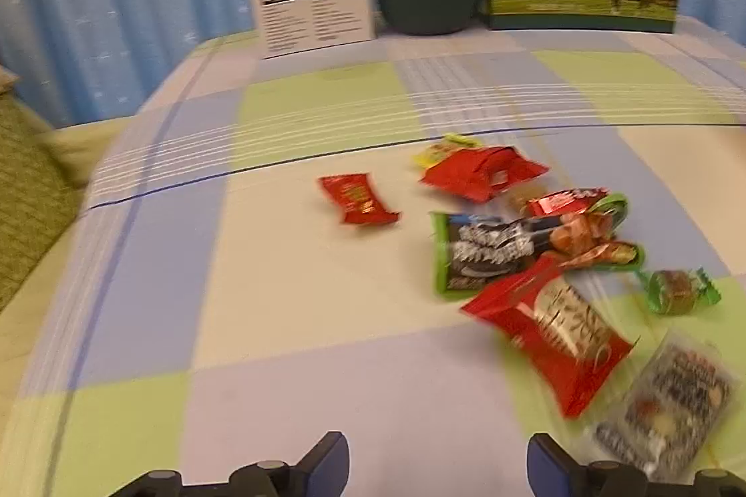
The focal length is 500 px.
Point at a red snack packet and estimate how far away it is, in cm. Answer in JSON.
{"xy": [572, 346], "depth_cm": 19.0}
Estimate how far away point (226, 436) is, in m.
0.197
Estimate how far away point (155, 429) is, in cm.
19.8
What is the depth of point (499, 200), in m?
0.295
